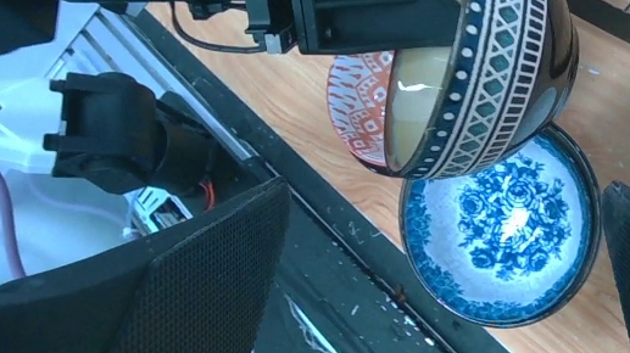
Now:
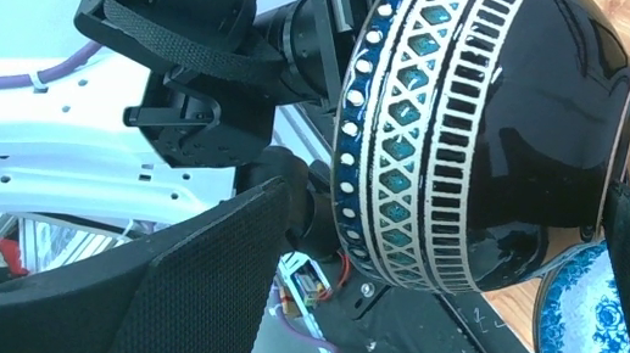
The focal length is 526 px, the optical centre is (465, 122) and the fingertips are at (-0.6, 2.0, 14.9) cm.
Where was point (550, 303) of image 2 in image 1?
[414, 196]
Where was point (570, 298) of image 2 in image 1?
[434, 191]
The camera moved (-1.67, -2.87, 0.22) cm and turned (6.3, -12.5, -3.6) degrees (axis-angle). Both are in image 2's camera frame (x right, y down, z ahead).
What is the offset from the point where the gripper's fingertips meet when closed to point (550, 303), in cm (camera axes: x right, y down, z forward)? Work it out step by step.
Same point in image 1: (414, 196)
Lens distortion: small
Corrected for the turn = (414, 196) rotated by (-6.3, 12.5, 3.6) degrees = (523, 257)
Shift in y = 257 - 303 = -46 px
Pixels from centre = 257 - 122 = 135 px
Depth = (focal length * move down - pixels from centre * move ahead) / shift = (526 * (-2.87) - 135 * 0.22) / (-46) = (-1509.62 - 29.7) / (-46) = -1539.32 / (-46) = 33.5 cm
Right of the camera = (x - centre x) * depth / focal length = (550 - 465) * 33.5 / 526 = 5.4 cm
Down from the camera = (y - centre y) * depth / focal length = (303 - 122) * 33.5 / 526 = 11.5 cm
Offset = (right, down, depth) - fingertips = (5.4, 11.5, 33.5) - (-0.6, 2.0, 14.9) = (6.0, 9.5, 18.6) cm
Would closing now pinch that exact spot? no
